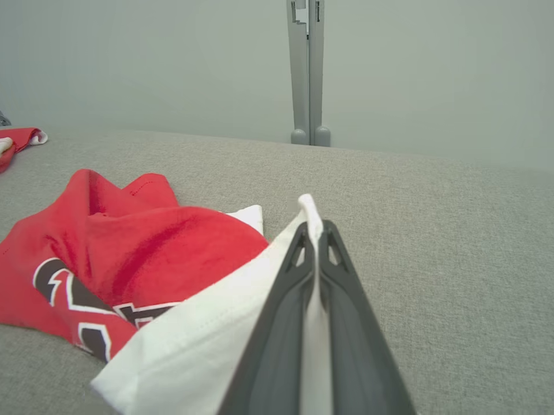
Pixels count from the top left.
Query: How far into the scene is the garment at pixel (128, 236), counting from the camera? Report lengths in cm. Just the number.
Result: 18.6
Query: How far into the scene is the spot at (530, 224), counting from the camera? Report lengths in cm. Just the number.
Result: 24.7
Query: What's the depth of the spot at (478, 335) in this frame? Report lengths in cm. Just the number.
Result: 17.6
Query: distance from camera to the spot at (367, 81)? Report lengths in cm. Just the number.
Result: 59.3
